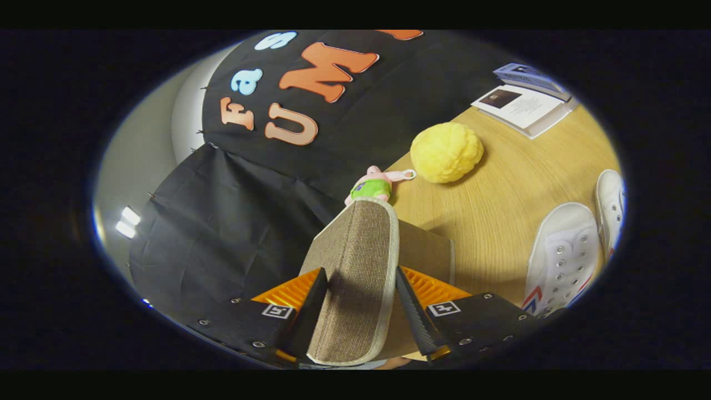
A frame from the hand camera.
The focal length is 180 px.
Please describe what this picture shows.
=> A fisheye view shows a gripper at a brown fabric-covered object on a wooden table, with a fluffy ball, a small plush toy, white shoes and printed material nearby, and colourful letters on a black cloth behind.
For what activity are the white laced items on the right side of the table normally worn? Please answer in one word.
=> Walking
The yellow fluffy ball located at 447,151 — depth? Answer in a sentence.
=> The z-distance from the camera to the yellow fluffy ball located at 447,151 is 267 mm.
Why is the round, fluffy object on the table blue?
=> It is yellow, not blue.
